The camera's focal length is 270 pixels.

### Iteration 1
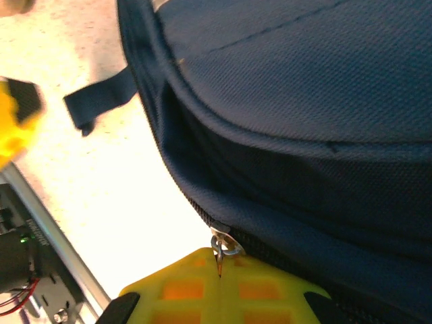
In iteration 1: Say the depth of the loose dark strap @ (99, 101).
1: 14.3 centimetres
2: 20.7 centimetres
2

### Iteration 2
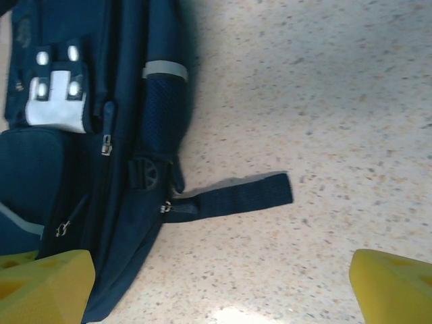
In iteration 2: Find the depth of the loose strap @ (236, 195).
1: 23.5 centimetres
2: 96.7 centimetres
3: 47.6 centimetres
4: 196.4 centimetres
1
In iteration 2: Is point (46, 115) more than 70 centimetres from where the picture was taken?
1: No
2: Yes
1

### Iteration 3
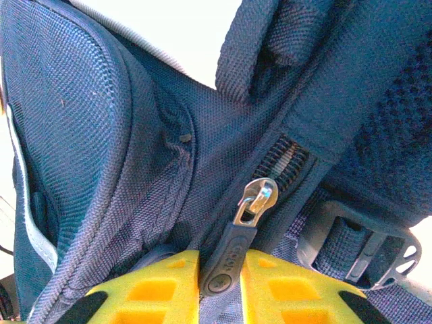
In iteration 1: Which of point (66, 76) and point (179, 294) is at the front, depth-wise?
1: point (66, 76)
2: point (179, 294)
2
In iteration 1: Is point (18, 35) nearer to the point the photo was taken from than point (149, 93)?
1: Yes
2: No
2
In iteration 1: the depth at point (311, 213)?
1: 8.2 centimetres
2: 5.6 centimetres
1
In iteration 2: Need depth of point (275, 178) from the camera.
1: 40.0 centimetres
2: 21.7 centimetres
2
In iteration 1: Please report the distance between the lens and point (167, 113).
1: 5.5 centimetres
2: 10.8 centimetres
2
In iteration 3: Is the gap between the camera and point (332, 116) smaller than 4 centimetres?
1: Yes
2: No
2
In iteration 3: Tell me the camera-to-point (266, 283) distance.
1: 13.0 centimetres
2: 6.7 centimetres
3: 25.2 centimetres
2
